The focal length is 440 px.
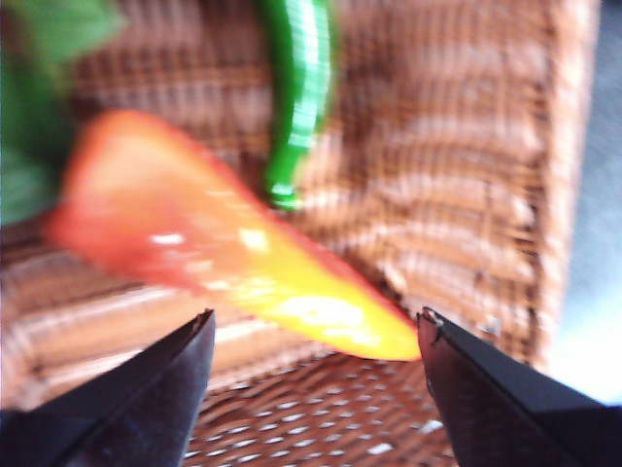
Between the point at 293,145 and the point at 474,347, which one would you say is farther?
the point at 293,145

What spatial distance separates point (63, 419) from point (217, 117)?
9.9 cm

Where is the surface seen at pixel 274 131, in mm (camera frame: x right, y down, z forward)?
(-14, -32, 137)

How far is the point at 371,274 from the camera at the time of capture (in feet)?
0.603

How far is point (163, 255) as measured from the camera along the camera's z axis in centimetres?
11.6

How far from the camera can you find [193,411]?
91mm

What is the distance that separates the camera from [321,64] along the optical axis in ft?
0.407

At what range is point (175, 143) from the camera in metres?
0.113

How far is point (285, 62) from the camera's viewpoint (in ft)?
0.403

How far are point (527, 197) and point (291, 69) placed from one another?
0.268 ft

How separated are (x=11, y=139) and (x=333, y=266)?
96mm

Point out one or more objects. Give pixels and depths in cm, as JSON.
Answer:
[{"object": "carrot", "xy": [223, 264], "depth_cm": 12.3}, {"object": "green pepper", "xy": [300, 96], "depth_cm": 12.6}]

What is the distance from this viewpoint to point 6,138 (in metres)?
0.107

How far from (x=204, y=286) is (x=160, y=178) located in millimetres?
32

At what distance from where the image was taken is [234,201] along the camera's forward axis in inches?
4.75

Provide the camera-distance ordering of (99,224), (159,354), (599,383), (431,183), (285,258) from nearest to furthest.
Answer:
(159,354) → (99,224) → (285,258) → (431,183) → (599,383)

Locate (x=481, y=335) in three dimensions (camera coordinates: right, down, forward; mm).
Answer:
(62, 38, 167)

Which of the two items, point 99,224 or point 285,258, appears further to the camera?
point 285,258
